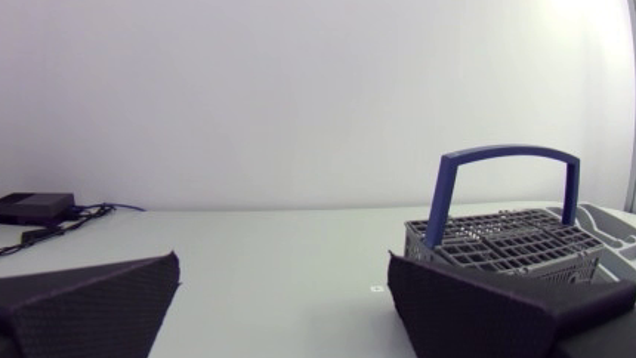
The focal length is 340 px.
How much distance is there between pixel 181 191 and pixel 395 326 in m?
0.606

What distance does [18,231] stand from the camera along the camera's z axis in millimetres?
545

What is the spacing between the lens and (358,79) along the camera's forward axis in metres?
0.764

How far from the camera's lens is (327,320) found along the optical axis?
0.381m

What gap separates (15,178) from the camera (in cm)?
68.9

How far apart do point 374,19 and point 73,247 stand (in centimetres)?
83.1

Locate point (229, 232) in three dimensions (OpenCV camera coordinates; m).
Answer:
(-0.175, 0.109, 0.648)

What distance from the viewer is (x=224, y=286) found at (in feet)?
1.477

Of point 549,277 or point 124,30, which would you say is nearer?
point 549,277

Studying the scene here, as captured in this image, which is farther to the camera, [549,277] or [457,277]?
[549,277]

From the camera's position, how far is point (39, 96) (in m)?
0.654

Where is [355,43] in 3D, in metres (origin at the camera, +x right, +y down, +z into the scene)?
(0.094, -0.317, 0.744)

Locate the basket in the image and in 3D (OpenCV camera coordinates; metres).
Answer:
(491, 232), at (0.193, 0.059, 0.333)

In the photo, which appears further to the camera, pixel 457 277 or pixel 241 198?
pixel 241 198

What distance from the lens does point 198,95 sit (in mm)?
724

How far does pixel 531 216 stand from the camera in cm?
38.3

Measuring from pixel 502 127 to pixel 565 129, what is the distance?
302 mm

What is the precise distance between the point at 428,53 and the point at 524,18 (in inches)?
15.02
